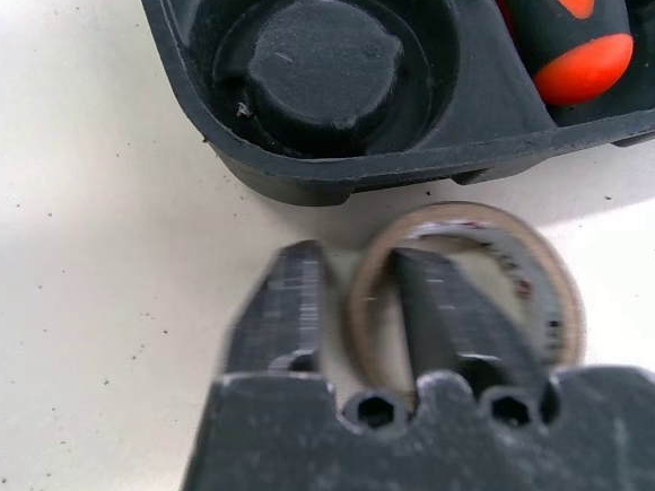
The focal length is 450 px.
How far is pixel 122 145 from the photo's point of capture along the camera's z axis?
0.11m

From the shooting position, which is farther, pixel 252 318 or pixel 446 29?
pixel 446 29

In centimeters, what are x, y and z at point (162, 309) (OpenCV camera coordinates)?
(-3.9, 1.5, 10.5)

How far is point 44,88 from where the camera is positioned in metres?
0.11

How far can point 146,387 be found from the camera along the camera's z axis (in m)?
0.10

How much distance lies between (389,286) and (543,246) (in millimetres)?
37

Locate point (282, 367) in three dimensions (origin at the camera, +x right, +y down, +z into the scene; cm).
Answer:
(-0.6, 1.7, 6.3)

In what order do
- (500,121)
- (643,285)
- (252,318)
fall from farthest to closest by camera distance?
(643,285)
(500,121)
(252,318)

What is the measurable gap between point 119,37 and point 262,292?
0.09m

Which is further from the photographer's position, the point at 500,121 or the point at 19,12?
the point at 19,12

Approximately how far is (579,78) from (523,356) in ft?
0.23

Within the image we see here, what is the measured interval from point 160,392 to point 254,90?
0.231 ft

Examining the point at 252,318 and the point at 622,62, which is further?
the point at 622,62

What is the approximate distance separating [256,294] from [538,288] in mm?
66

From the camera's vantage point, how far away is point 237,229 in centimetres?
10.9

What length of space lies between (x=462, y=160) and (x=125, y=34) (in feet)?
0.31

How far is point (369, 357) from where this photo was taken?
0.10m

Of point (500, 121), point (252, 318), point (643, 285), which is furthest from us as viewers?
point (643, 285)

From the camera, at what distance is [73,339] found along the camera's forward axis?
0.335 feet

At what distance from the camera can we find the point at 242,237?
109 mm

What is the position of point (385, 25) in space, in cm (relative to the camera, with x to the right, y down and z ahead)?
(1.3, -5.0, 10.2)

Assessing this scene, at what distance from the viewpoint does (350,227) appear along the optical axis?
0.357 feet

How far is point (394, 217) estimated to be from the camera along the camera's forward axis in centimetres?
11.0
